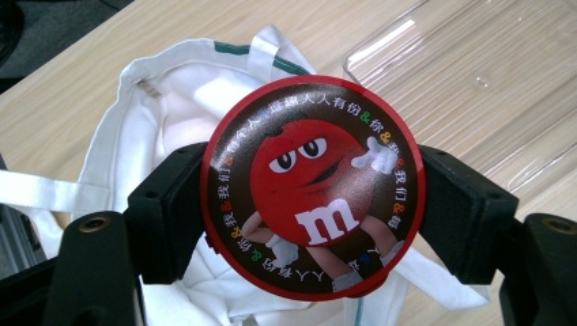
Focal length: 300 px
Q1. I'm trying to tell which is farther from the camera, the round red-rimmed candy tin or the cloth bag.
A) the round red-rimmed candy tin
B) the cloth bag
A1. B

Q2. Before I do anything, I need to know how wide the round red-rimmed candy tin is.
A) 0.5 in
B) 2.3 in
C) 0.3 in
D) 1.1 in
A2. B

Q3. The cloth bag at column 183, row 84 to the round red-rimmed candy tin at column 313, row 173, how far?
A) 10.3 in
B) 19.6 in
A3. A

